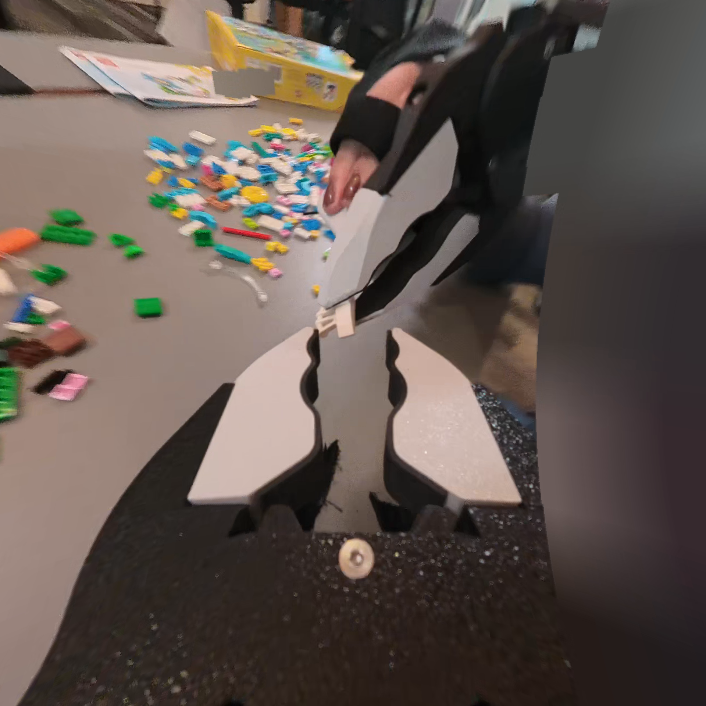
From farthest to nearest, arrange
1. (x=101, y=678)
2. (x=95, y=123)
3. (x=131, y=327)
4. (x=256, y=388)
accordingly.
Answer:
(x=95, y=123) → (x=131, y=327) → (x=256, y=388) → (x=101, y=678)

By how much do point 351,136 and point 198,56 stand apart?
717mm

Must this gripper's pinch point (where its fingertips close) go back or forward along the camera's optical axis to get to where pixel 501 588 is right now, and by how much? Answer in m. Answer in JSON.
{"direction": "back", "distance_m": 0.097}

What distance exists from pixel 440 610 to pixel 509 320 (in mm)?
372

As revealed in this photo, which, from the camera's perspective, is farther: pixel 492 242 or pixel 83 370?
pixel 492 242

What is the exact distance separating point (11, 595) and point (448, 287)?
0.40 meters

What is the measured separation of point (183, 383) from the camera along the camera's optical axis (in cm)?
20.3

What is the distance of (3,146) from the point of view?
0.919ft

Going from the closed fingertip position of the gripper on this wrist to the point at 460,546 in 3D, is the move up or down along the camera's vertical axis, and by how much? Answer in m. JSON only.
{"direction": "down", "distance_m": 0.043}

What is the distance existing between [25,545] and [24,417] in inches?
2.68

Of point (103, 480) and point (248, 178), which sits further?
point (248, 178)

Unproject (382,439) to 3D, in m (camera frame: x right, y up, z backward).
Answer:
(0.022, -0.064, -0.221)

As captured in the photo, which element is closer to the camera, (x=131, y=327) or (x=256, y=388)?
(x=256, y=388)

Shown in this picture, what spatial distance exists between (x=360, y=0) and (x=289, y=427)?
2.42 m

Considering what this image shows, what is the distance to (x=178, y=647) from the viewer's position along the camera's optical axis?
0.133 feet

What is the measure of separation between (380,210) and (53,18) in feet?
12.41

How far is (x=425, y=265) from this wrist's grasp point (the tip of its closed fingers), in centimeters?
5.2

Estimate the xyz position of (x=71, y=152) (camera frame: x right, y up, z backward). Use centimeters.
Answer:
(-28.9, 20.6, -30.4)

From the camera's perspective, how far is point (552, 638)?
0.04 meters

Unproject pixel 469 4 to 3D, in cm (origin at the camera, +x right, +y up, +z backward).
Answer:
(79.4, 237.4, -202.0)

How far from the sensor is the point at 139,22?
2.60 metres

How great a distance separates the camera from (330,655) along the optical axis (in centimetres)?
4.0

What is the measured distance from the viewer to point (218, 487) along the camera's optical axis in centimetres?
6.4

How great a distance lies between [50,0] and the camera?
7.574 ft

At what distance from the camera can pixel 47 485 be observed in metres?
0.15

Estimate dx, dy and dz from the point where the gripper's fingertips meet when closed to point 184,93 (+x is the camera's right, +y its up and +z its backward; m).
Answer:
(-0.255, 0.382, -0.303)

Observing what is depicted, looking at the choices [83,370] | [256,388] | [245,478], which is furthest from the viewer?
[83,370]
